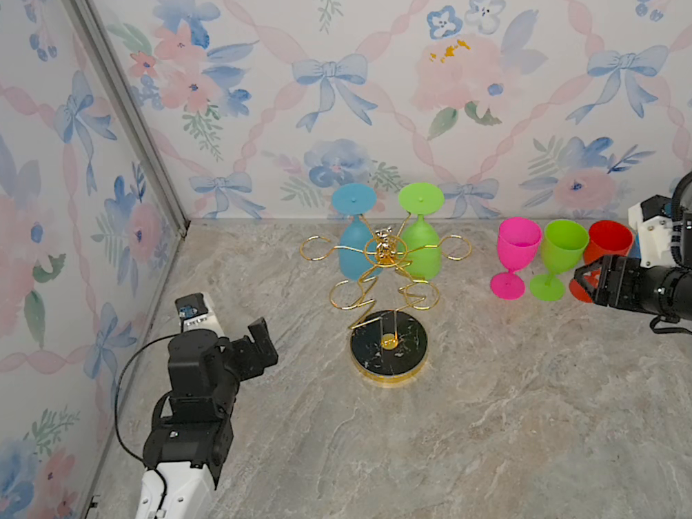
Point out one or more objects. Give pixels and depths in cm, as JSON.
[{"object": "pink wine glass", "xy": [518, 242], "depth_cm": 101.1}, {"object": "gold wire glass rack", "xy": [389, 346], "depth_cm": 100.0}]
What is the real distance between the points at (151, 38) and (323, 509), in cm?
87.0
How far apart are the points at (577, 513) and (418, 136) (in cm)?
76.7
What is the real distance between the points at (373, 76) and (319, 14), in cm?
14.7
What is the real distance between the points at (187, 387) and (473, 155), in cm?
78.0
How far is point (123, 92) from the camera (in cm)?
97.4
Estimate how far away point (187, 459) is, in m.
0.545
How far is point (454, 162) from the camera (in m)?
1.147
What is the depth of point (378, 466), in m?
0.875
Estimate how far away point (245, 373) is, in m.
0.735
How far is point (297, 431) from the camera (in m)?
0.912
